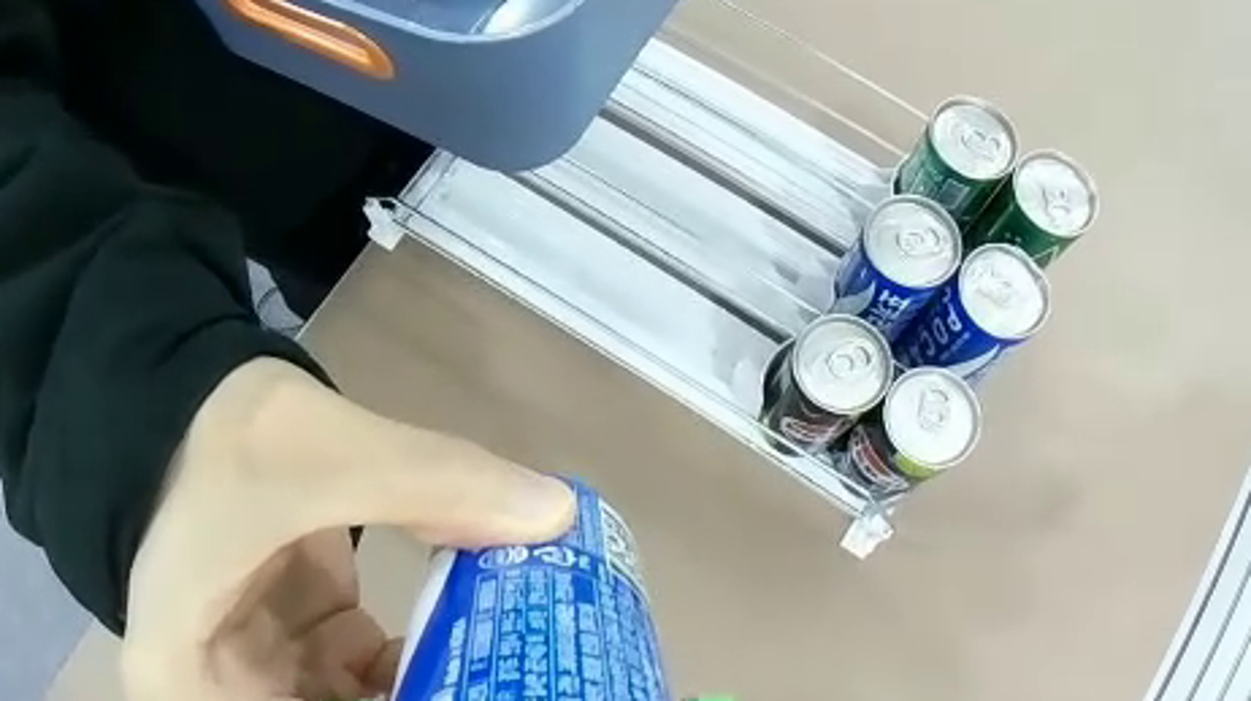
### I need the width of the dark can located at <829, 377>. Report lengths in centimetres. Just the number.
4.9

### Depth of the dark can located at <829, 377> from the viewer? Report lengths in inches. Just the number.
18.5

